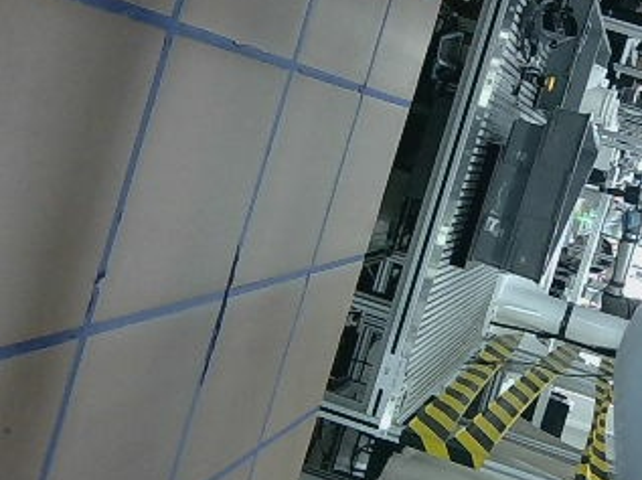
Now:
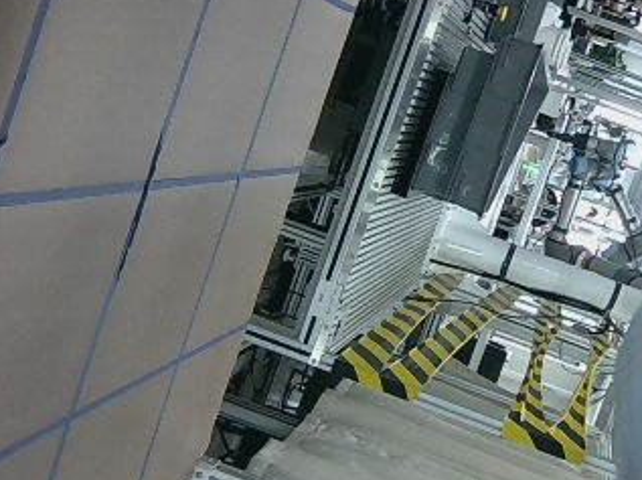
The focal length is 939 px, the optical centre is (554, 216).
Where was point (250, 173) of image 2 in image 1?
[318, 267]
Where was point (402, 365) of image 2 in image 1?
[467, 432]
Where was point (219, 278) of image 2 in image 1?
[293, 368]
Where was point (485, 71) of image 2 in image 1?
[535, 142]
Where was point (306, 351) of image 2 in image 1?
[374, 423]
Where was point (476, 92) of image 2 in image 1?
[528, 162]
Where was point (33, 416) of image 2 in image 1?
out of view
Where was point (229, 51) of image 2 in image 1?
[297, 161]
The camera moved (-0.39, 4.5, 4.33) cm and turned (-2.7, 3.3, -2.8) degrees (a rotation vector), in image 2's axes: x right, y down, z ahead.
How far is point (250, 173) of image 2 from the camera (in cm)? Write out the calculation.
Same point in image 1: (318, 267)
Lens distortion: small
Corrected for the turn = (318, 267) rotated by (2.7, -3.3, 2.8) degrees = (259, 210)
Disparity in y = 210 - 173 = 37 px
Pixels from centre = 210 - 216 = -6 px
Depth = (focal length · move down - pixels from centre · move ahead) / disparity = (939 · 4.5 - (-6) · 4.33) / 37 = (4225.5 - (-25.98)) / 37 = 4251.48 / 37 = 114.9 cm
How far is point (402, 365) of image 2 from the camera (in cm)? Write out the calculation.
Same point in image 1: (467, 432)
Lens distortion: small
Corrected for the turn = (467, 432) rotated by (2.7, -3.3, 2.8) degrees = (404, 381)
Disparity in y = 381 - 365 = 16 px
Pixels from centre = 381 - 216 = 165 px
Depth = (focal length · move down - pixels from centre · move ahead) / disparity = (939 · 4.5 - 165 · 4.33) / 16 = (4225.5 - 714.45) / 16 = 3511.05 / 16 = 219.4 cm
